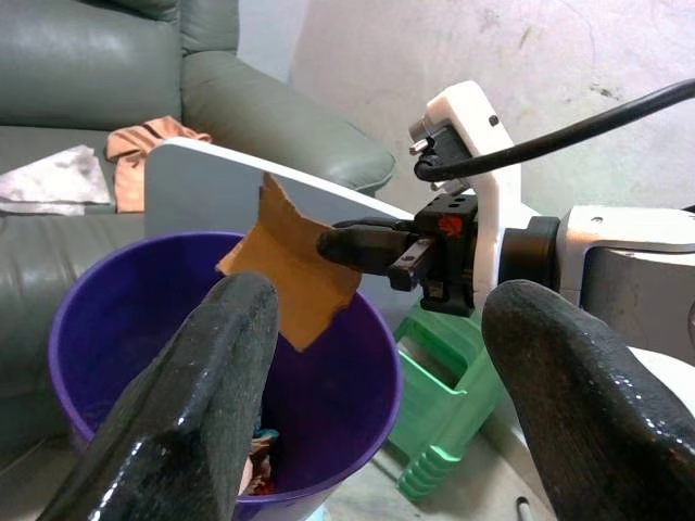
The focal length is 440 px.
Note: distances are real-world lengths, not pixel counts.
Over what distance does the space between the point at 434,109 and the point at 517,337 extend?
132mm

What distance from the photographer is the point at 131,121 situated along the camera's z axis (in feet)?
3.007

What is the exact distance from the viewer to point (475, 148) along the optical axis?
0.191 metres

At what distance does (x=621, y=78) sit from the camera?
86.0 centimetres

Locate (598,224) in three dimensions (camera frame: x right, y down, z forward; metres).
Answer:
(0.102, -0.015, 0.183)

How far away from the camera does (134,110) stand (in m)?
0.913

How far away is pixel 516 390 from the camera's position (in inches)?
3.53

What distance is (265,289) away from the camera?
9.3cm

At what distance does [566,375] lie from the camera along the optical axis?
0.070 metres

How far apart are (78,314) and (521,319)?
359mm

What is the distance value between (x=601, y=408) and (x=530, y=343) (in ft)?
0.073

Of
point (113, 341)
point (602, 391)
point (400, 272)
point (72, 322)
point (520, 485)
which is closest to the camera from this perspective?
point (602, 391)

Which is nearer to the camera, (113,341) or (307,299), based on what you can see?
(307,299)

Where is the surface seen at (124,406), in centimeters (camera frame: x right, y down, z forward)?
(-3.1, 2.0, 6.0)

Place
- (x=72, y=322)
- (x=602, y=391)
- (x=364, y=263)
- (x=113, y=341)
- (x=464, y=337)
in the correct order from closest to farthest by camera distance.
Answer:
1. (x=602, y=391)
2. (x=364, y=263)
3. (x=72, y=322)
4. (x=113, y=341)
5. (x=464, y=337)

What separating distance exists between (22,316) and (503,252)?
568mm

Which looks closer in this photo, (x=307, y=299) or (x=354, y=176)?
(x=307, y=299)

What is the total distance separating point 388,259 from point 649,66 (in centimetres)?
87.4

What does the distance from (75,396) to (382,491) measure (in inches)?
29.27

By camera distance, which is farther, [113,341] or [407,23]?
[407,23]

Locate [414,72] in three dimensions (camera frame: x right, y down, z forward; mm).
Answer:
(164, -503, 1177)

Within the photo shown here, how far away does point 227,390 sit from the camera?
6.7 centimetres

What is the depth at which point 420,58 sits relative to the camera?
115.7 centimetres
